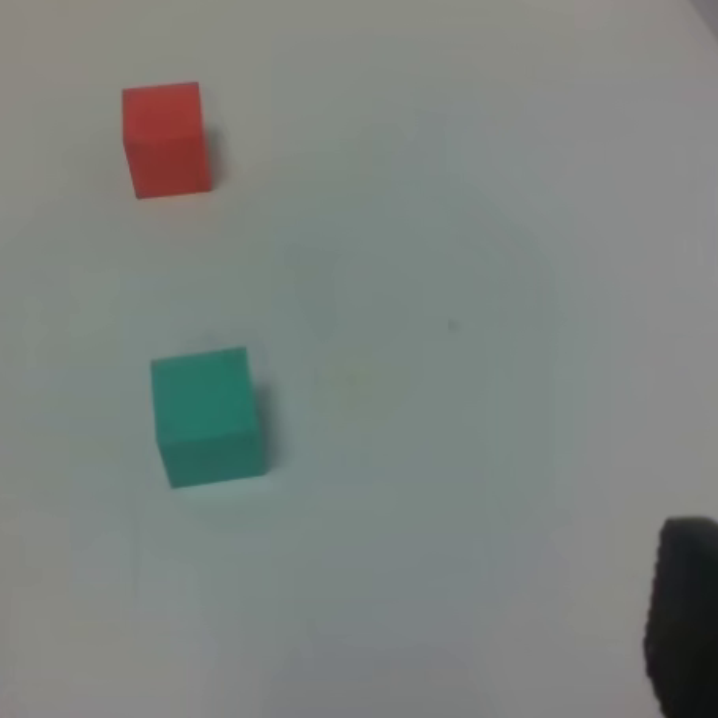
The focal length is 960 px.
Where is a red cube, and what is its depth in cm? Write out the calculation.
Position in the image: (164, 138)
Opposite edges: (158, 86), (172, 194)
Apparent size = √((172 − 158)² + (194 − 86)²) = 109 px
Physical size ≈ 5.5 cm
Distance from the camera = focal length × physical size / apparent size = 960 × 5.5 / 109 = 48.4 cm
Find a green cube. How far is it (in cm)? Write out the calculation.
Position in the image: (207, 414)
Opposite edges: (198, 354), (218, 482)
Apparent size = √((218 − 198)² + (482 − 354)²) = 130 px
Physical size ≈ 5.4 cm
Distance from the camera = focal length × physical size / apparent size = 960 × 5.4 / 130 = 39.9 cm
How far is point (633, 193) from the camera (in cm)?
51.3
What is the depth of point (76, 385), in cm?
44.0
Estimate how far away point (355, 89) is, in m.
0.571
